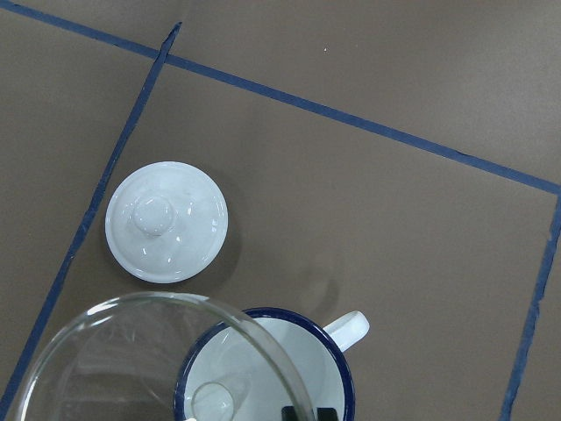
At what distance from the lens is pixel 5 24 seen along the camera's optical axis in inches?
16.17

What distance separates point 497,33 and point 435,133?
0.124m

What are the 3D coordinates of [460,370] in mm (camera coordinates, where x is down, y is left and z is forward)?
(132, -151, 342)

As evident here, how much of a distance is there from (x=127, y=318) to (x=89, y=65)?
0.851 ft

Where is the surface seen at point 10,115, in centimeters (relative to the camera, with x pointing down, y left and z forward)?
(-9.5, 26.2, 39.3)

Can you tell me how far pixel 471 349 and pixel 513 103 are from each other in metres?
0.230

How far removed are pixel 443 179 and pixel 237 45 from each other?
0.235 metres

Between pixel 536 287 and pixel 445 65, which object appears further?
pixel 445 65

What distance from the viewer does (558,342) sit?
34.3 cm

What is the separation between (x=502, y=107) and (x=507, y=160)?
5.3 centimetres

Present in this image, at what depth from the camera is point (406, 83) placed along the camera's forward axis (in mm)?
389

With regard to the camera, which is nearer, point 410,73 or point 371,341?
point 371,341

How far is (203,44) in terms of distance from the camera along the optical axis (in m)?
0.401

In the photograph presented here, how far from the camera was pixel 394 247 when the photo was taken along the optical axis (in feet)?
1.186

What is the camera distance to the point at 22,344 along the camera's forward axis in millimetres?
353

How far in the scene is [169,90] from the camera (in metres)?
0.394

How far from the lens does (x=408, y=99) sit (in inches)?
15.20

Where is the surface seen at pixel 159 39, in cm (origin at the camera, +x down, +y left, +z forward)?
(-17.1, 12.0, 40.3)

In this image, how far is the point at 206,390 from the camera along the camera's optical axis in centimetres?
24.6

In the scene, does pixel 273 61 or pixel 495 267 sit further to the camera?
pixel 273 61

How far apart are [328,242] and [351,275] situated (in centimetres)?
3.6
